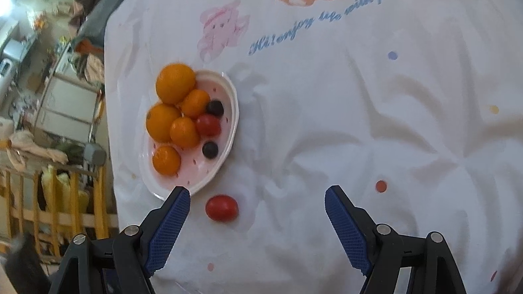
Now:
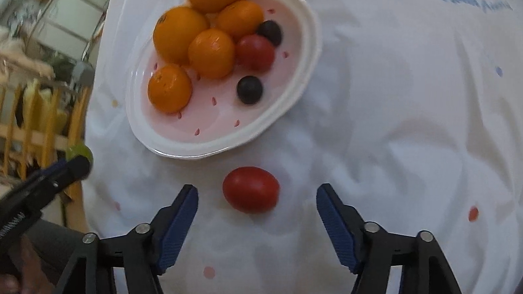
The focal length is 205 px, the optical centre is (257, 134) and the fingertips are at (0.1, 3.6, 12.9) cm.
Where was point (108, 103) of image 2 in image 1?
[129, 177]
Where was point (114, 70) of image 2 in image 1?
[127, 154]
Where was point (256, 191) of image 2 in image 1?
[224, 208]
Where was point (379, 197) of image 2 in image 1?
[295, 194]
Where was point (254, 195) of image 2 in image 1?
[224, 211]
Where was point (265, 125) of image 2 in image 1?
[218, 169]
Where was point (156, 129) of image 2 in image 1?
[165, 187]
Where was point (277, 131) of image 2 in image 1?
[231, 171]
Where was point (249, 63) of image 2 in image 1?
[205, 133]
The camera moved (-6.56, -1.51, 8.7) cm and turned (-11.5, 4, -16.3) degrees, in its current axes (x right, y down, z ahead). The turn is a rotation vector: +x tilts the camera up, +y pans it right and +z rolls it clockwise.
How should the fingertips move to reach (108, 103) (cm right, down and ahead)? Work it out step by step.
In image 1: (129, 177)
Lens distortion: too large to triangulate
Estimated depth ≈ 21.0 cm
Right of the camera ≈ -19.0 cm
Down from the camera ≈ -4.0 cm
Offset = (right, down, depth) - fingertips = (-19.0, -4.0, 21.0) - (0.1, 3.6, 12.9) = (-19.1, -7.6, 8.1) cm
If I closed now, would that point be between the fingertips? no
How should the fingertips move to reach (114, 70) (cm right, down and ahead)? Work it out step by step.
In image 1: (127, 154)
Lens distortion: too large to triangulate
Estimated depth ≈ 21.4 cm
Right of the camera ≈ -18.9 cm
Down from the camera ≈ -8.4 cm
Offset = (right, down, depth) - fingertips = (-18.9, -8.4, 21.4) - (0.1, 3.6, 12.9) = (-19.0, -12.0, 8.5) cm
If I closed now, would that point be between the fingertips? no
